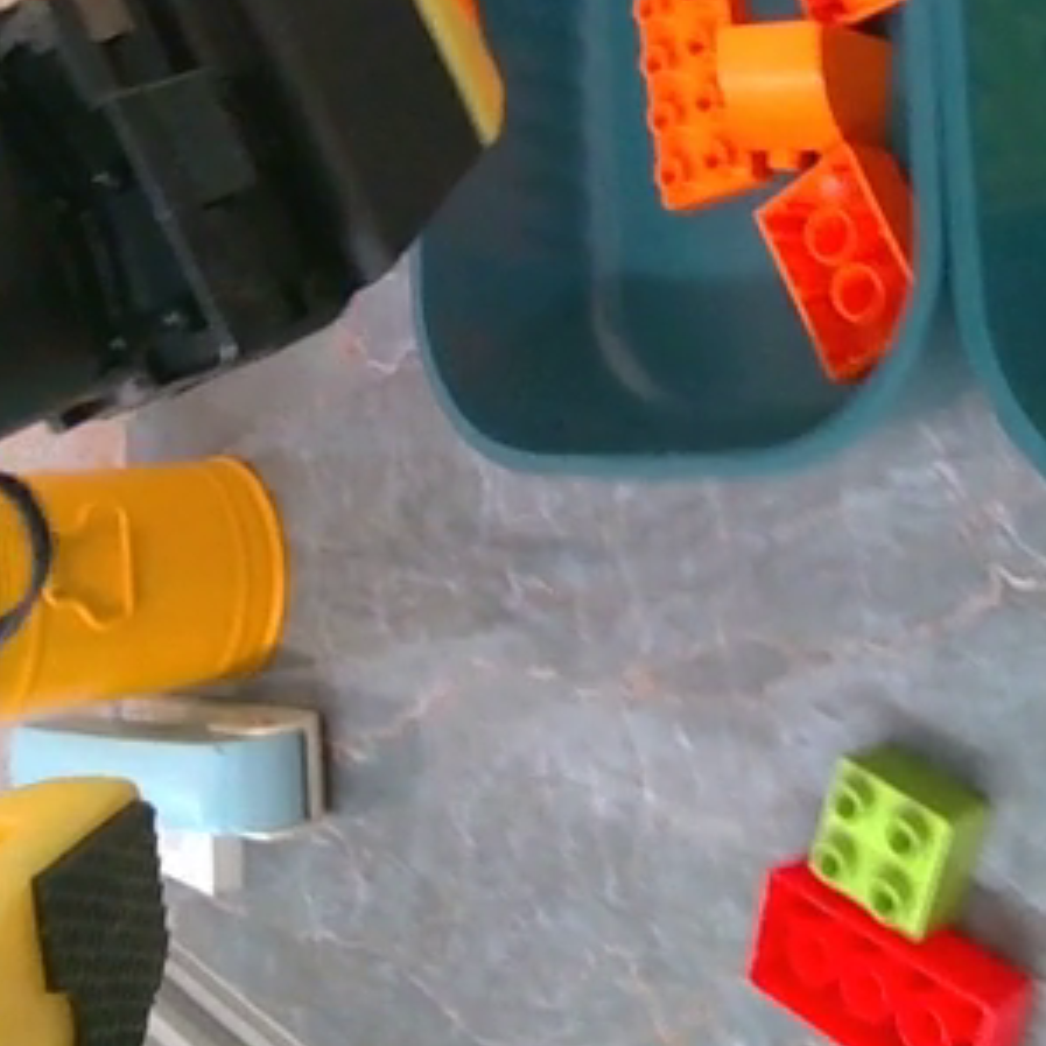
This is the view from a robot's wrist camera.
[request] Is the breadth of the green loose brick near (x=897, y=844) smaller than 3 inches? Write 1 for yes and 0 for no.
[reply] 1
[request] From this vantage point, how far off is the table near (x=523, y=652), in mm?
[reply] 438 millimetres
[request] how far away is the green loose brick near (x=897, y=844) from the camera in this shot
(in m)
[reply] 0.316 metres
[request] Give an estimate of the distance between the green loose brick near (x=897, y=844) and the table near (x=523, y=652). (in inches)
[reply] 6.1 inches
